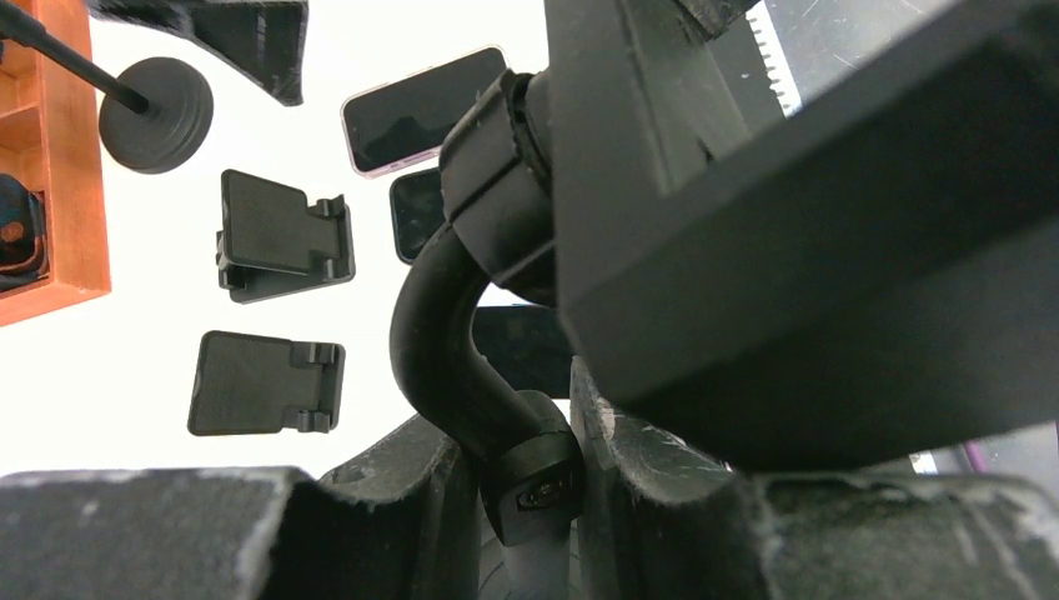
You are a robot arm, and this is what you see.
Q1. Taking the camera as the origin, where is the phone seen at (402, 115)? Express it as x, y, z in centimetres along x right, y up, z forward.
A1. (-11.4, 15.6, 45.3)

